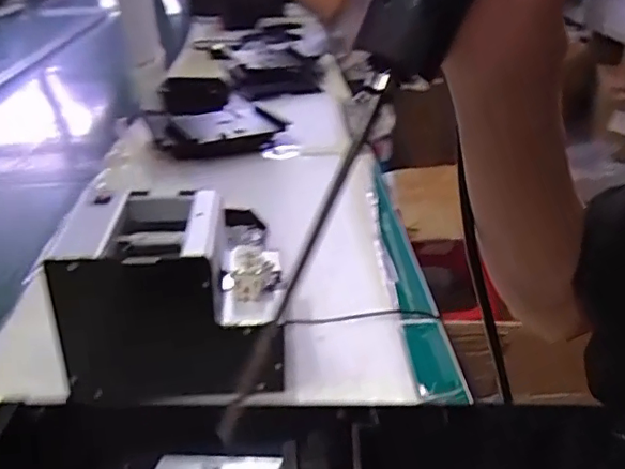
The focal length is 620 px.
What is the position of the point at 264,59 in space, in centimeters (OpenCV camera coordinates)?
(-11.2, -41.5, 147.1)

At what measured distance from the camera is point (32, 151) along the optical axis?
3.512ft

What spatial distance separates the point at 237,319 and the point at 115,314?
0.094m

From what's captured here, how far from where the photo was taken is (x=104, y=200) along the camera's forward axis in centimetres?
55.2

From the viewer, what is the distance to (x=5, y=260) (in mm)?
1092

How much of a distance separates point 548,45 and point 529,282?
17.8 cm

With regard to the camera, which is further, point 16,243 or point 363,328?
point 16,243

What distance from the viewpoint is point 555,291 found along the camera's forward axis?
0.388 meters

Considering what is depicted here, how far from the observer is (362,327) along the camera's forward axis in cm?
62.0

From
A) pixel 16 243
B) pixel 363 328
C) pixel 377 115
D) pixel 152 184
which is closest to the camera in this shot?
pixel 377 115

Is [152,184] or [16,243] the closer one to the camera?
[152,184]

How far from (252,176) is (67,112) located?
1.125 m

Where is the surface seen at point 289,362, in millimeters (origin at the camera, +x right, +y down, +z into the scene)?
(-20, 113, 546)

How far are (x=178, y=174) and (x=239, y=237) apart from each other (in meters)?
0.329

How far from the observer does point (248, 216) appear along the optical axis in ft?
2.410

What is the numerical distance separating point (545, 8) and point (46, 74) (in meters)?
1.856

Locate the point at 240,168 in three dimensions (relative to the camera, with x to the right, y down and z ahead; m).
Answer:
(-0.121, -0.111, 1.045)

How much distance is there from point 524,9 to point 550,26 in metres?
0.017

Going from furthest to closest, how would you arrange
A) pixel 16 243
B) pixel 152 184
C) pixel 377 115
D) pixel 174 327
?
pixel 16 243
pixel 152 184
pixel 174 327
pixel 377 115

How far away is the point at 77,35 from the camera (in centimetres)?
215.3

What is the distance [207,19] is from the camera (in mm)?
2333

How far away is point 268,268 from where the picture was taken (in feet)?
1.852
